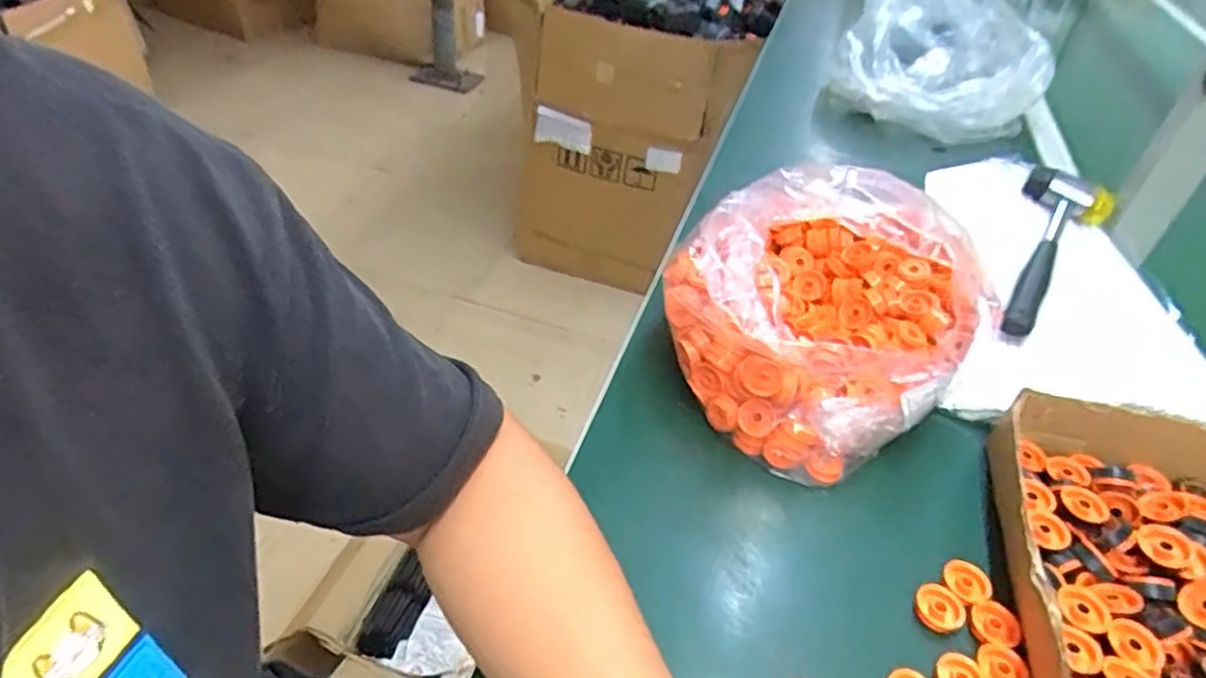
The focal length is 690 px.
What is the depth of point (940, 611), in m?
0.398
